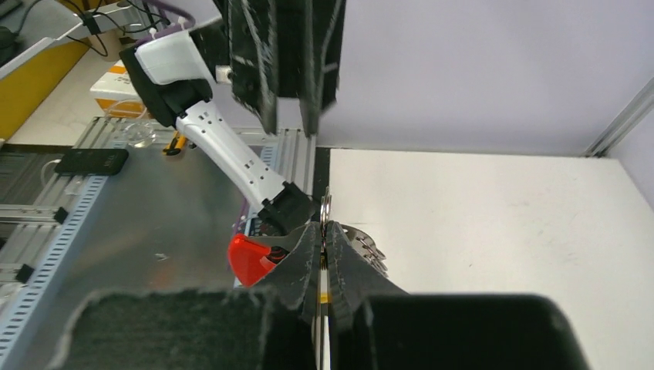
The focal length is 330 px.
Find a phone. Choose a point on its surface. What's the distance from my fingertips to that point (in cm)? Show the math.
Where the fingertips would meet: at (324, 227), depth ≈ 14.9 cm
Phone: at (101, 162), depth ≈ 74.8 cm
Forward = object depth − fingertip depth = 74.8 − 14.9 = 59.9 cm
Right of the fingertips ≈ -51.2 cm
Down from the fingertips ≈ -7.6 cm
Distance = √(forward² + right² + down²) = √(59.9² + (-51.2)² + (-7.6)²) = 79.2 cm
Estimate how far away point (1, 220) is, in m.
0.66
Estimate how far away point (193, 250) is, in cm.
63.3
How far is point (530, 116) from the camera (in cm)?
77.4
